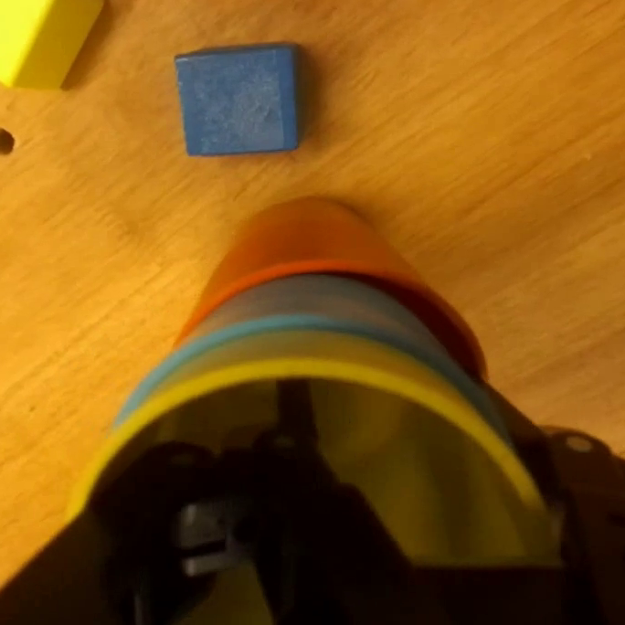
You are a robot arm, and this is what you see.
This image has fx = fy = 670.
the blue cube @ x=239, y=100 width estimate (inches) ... 1.4
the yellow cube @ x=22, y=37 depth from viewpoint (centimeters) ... 19.4
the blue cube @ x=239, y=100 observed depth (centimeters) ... 19.3
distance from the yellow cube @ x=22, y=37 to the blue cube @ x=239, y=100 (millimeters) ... 66
